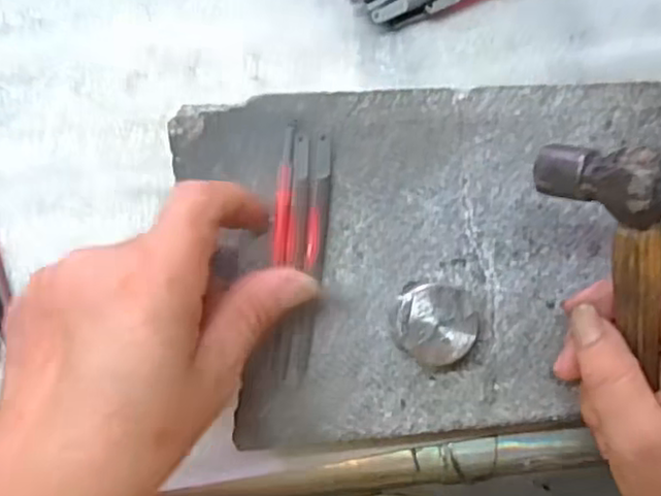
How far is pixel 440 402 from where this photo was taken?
0.299m

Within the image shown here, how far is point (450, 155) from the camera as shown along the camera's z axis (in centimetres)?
30.3

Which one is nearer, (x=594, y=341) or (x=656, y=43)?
(x=594, y=341)

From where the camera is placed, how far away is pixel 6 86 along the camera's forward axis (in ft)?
1.195

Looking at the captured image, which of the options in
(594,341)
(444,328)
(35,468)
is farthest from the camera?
(444,328)

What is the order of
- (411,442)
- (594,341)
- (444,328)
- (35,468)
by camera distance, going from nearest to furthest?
(35,468) < (594,341) < (444,328) < (411,442)

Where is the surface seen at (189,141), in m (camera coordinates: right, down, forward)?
(-0.057, -0.043, 0.307)

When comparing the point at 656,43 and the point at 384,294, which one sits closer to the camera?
the point at 384,294

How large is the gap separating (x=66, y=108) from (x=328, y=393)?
7.43 inches

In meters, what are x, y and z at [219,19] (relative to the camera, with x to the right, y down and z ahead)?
(-0.052, -0.111, 0.366)

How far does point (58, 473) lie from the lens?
21.3cm

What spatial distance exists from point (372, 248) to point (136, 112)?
14.1 centimetres

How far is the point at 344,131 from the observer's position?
305 mm

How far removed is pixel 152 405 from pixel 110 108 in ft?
0.616

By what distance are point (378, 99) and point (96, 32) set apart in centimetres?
15.0

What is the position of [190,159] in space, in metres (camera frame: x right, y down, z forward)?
(-0.057, -0.036, 0.307)

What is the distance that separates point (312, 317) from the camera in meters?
0.301

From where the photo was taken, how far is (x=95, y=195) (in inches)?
14.21

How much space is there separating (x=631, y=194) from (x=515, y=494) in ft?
0.849

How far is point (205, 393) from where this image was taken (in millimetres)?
237

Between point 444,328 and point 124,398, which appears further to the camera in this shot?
point 444,328

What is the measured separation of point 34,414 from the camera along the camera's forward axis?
0.222 metres

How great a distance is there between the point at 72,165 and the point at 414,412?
0.204 meters
